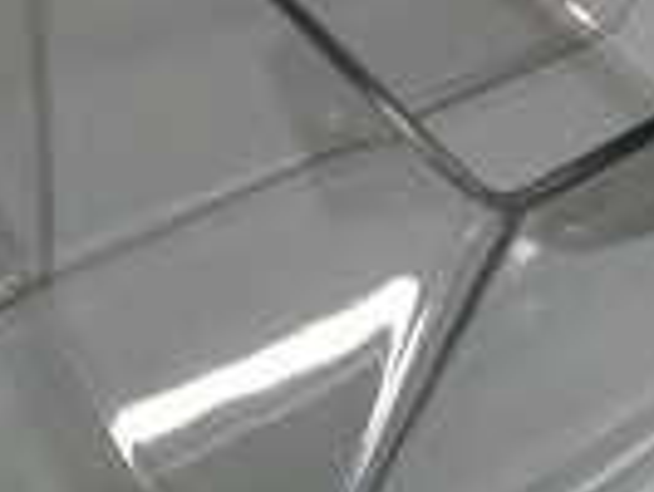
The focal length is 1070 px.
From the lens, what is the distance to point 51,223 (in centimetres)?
18.3

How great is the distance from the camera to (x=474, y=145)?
0.215 meters

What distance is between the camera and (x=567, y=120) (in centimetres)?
22.5

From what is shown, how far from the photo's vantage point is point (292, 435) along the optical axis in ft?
0.553

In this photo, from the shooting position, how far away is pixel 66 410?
0.535ft

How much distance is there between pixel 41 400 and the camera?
0.163 meters

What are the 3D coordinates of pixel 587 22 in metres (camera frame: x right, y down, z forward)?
(0.058, -0.051, 0.246)

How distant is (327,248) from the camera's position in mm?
192

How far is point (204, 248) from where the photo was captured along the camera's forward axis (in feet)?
0.614

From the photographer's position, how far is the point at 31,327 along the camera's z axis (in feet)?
0.561
